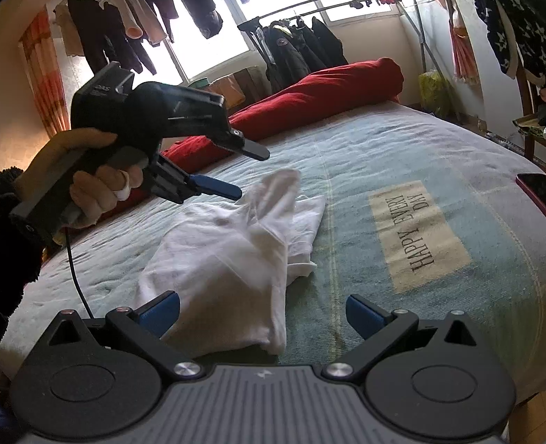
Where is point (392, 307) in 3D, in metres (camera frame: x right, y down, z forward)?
(0.096, 0.067, 0.182)

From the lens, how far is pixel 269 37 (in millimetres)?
1398

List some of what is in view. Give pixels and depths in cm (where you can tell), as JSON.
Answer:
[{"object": "green bedspread", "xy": [377, 156], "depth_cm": 40.8}, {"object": "phone", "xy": [537, 190]}, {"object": "white shirt", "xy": [231, 260]}]

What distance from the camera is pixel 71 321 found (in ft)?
0.21

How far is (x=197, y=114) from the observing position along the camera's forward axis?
0.19 m

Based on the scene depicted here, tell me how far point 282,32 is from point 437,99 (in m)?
1.37

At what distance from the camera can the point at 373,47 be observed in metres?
1.94

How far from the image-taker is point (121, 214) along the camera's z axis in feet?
2.94

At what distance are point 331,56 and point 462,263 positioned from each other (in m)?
2.13

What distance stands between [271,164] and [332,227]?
12.46 inches

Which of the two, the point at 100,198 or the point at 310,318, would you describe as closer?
the point at 100,198

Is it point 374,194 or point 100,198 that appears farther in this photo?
point 374,194

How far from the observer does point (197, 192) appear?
27.6cm

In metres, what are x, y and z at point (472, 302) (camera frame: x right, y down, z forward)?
(0.155, 0.059, 0.147)

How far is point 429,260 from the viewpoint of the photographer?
20.0cm

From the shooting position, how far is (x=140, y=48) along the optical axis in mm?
1731

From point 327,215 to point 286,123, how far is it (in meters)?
0.59

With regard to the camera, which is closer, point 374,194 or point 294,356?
point 294,356
